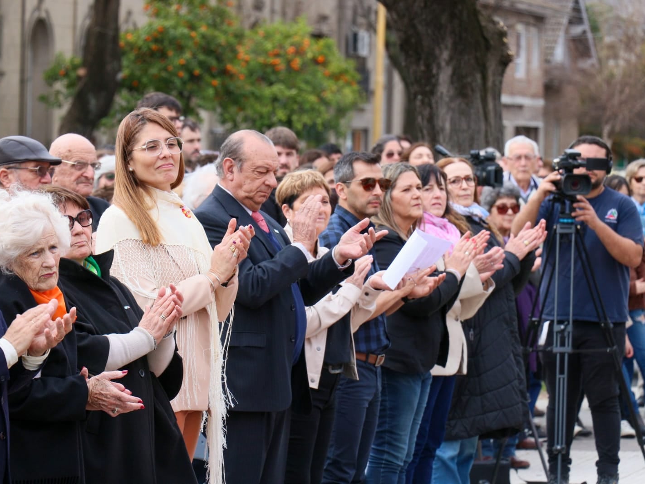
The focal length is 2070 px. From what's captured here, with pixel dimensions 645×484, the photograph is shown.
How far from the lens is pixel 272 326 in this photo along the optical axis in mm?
9217

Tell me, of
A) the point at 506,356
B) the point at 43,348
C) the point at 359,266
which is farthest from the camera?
the point at 506,356

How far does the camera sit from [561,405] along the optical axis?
1332cm

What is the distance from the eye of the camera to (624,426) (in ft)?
59.9

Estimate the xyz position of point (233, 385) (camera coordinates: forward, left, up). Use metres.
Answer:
(9.02, 0.39, -0.62)

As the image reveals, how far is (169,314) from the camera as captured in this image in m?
7.76

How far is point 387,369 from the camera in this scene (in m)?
11.4

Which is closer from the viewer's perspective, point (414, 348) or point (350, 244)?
point (350, 244)

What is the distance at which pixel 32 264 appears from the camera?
7.06 meters

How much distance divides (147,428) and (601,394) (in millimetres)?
6649

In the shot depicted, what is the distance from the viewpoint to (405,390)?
448 inches

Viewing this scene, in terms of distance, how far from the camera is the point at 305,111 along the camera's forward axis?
38530 mm

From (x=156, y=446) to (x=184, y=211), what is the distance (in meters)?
1.47

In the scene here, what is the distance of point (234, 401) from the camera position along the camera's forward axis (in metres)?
9.01

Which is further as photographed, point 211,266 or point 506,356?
point 506,356

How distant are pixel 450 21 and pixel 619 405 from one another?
851 cm

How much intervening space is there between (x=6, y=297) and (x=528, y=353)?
274 inches

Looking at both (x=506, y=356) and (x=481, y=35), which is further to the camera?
(x=481, y=35)

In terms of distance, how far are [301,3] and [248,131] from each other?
4687 cm

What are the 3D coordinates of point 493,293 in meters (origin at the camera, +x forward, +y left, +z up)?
(12.87, -1.06, -0.32)

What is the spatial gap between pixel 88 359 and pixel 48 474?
1.92ft

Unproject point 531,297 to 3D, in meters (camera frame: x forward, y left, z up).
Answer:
(15.96, -1.61, -0.43)

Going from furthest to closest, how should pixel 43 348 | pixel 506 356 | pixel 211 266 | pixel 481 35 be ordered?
pixel 481 35, pixel 506 356, pixel 211 266, pixel 43 348
